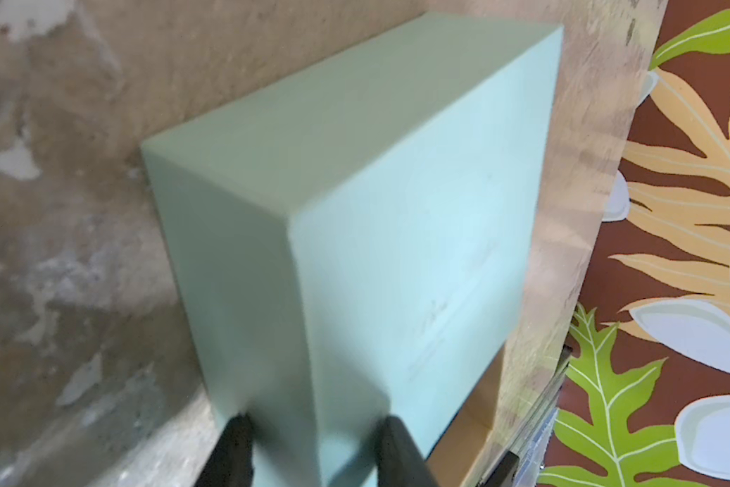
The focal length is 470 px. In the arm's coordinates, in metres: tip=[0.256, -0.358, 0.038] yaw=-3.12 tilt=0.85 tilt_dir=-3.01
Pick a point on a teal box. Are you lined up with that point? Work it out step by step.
Teal box: at (345, 196)
Going straight down, the gripper lands at: (318, 447)
Error right in the image: about -0.006 m, after correcting for the viewing angle (in raw pixels, the point is right of the landing spot)
Error up in the image: about 0.056 m
Image right, in the arm's axes = (cos(yaw), sin(yaw)) = (cos(-3.12), sin(-3.12)) = (-1.000, -0.022)
Image up, in the arm's axes = (-sin(yaw), cos(yaw)) = (0.022, -1.000)
Move = error right * image right + error up * image up = -0.006 * (-1.000, -0.022) + 0.056 * (0.022, -1.000) = (0.007, -0.056) m
New position = tip + move = (0.256, -0.358) + (0.007, -0.056) = (0.263, -0.414) m
Distance to move = sqrt(0.007^2 + (-0.056)^2) = 0.056 m
Lined up (within 0.02 m)? 0.056 >= 0.02, so no
